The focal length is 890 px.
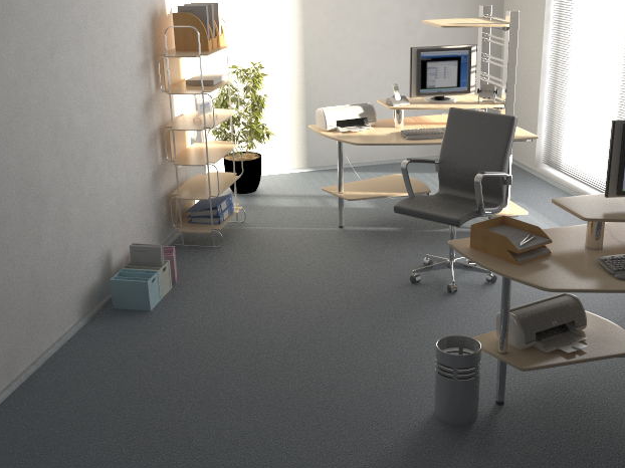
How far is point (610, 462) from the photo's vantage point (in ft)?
12.5

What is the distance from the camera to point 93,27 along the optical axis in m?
5.35

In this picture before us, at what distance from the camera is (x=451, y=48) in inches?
264

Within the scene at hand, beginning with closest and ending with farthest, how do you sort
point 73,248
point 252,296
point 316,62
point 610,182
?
1. point 610,182
2. point 73,248
3. point 252,296
4. point 316,62

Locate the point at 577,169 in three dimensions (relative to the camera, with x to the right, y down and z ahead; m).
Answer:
(2.25, -0.55, 7.57)

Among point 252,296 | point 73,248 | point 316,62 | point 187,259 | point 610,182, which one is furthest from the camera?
point 316,62

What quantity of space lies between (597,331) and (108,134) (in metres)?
3.14

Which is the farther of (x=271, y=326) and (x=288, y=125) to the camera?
(x=288, y=125)

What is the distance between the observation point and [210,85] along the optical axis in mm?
6382

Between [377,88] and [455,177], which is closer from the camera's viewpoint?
[455,177]

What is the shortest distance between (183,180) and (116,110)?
1289 mm

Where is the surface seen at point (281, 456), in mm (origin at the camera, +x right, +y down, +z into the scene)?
(-136, 988, 3922)

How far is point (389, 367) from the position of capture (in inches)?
185

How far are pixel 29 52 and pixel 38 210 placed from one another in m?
0.82

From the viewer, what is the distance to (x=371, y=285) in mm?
5751

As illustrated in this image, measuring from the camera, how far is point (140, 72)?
602cm

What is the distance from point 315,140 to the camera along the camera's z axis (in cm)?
839

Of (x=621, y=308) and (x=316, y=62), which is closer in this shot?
(x=621, y=308)

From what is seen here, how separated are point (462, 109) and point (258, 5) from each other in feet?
9.19

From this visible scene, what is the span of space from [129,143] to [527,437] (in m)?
3.26

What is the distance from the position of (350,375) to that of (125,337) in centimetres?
138

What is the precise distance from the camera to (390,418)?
4202 mm

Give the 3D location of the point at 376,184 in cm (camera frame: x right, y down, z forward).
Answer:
(50, -39, 696)
